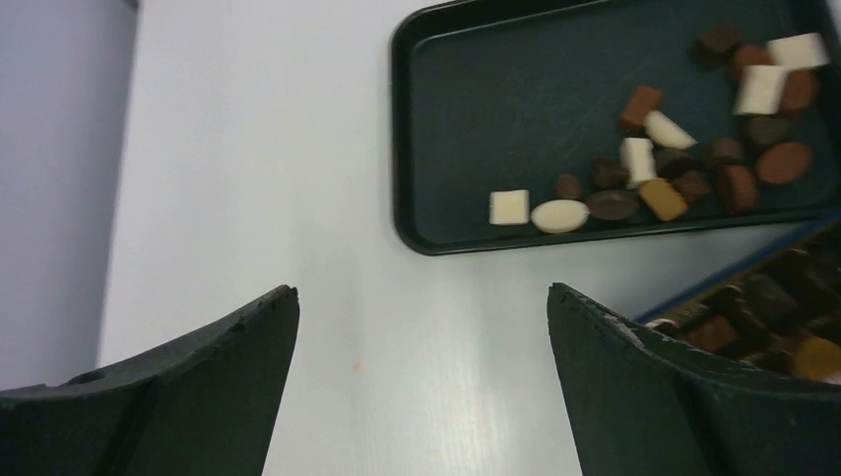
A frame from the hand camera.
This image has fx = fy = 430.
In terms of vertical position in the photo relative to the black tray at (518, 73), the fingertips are further down.
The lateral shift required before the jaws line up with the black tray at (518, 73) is 86mm right.
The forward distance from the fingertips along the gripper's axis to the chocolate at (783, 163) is 148mm.
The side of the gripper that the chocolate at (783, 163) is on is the right.
